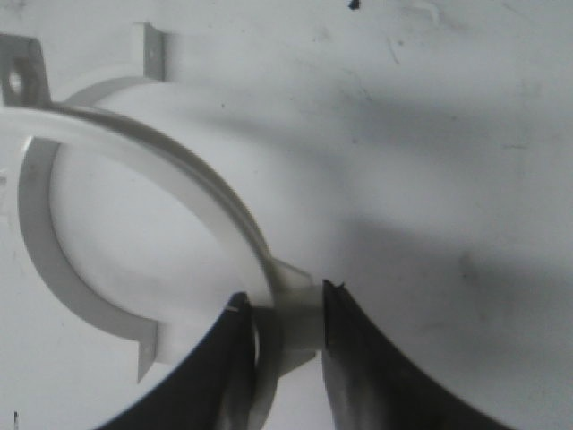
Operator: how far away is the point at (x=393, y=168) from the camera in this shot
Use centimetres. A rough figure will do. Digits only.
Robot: 19
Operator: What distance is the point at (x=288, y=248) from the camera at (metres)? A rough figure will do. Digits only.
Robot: 0.20
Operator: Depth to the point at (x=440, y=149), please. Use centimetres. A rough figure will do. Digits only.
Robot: 19
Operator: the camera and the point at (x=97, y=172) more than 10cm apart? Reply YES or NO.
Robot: YES
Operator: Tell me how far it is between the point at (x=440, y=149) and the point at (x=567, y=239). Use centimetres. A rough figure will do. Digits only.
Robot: 6
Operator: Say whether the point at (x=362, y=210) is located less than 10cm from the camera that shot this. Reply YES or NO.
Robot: NO
